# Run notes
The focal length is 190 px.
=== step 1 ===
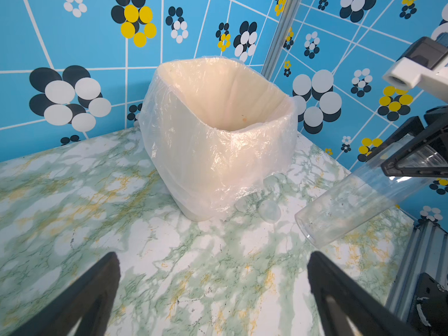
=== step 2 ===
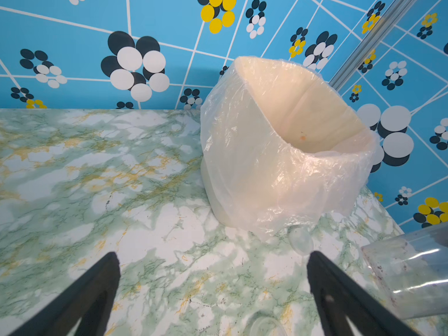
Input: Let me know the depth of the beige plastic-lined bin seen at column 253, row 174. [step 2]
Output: 242 mm
